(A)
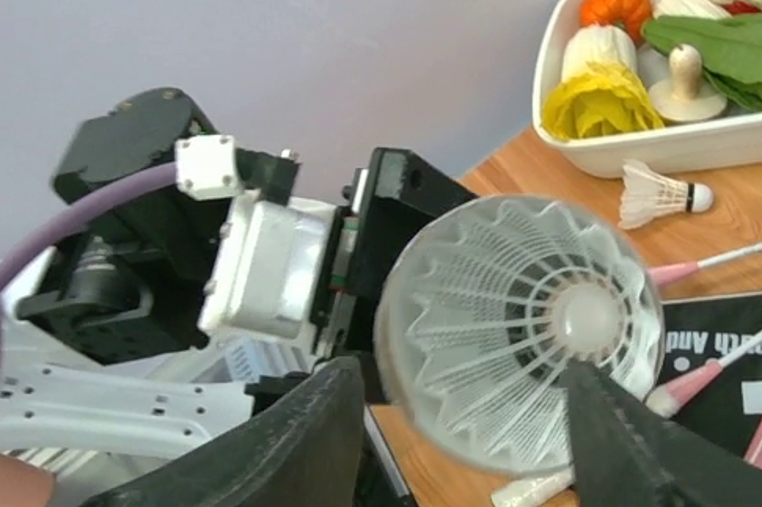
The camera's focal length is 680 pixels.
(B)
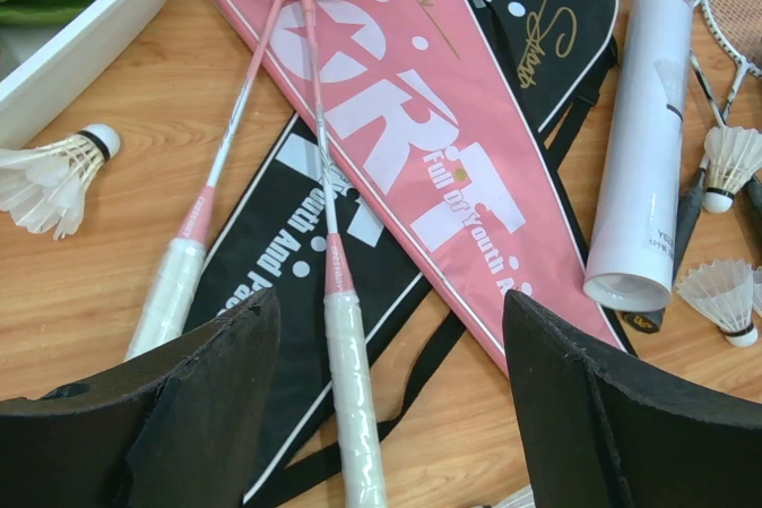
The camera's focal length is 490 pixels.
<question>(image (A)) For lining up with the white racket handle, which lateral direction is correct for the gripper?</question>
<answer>right</answer>
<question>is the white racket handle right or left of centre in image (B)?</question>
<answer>left</answer>
